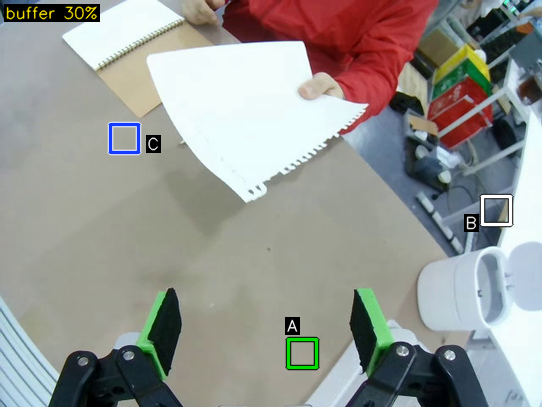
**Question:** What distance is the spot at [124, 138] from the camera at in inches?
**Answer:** 16.5in

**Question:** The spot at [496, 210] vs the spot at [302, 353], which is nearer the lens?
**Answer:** the spot at [302, 353]

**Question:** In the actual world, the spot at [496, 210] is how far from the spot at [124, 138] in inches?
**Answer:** 102.2in

